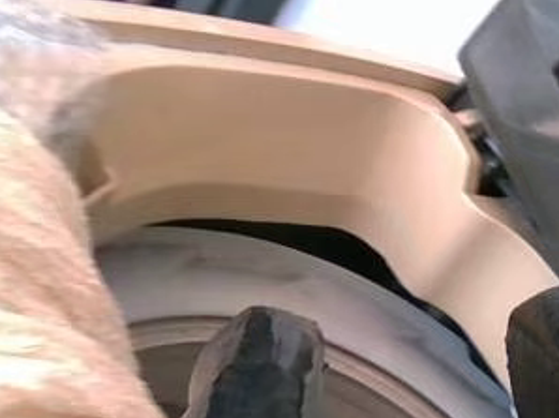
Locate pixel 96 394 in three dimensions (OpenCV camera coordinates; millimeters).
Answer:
(-29, 30, 126)

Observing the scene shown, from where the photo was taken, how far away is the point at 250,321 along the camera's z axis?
3.73 inches

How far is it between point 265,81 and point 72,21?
11.1 centimetres

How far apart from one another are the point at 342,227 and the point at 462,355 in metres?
0.11

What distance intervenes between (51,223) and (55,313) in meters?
0.03

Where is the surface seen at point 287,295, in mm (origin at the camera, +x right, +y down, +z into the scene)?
(6, 49, 425)

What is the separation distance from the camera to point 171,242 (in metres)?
0.40

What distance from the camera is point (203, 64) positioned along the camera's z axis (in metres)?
0.32

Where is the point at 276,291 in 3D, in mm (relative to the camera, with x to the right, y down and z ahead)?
(0, 46, 422)

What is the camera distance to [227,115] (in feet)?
1.13

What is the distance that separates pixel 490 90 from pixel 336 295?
5.71 inches

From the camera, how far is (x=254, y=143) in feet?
1.19

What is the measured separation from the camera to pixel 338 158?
0.40 meters

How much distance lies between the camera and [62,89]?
21.9cm

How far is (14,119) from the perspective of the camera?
0.19 m

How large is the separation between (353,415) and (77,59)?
0.29 meters

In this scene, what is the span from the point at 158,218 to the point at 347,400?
0.17 metres

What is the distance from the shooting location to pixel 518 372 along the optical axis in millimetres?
92
